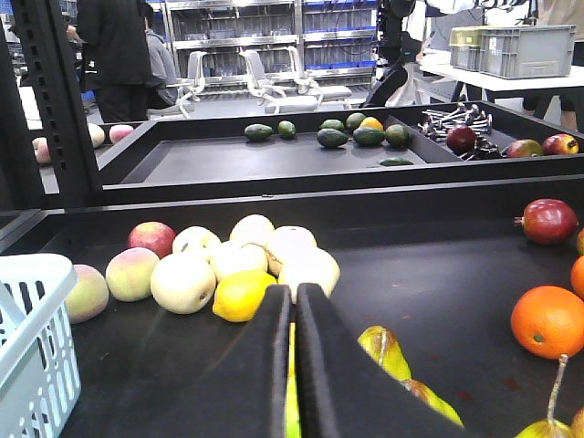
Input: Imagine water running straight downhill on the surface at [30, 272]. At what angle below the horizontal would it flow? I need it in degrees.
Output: 76
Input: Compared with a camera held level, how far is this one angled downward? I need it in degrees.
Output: 24
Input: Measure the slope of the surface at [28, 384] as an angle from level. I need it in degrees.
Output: 83
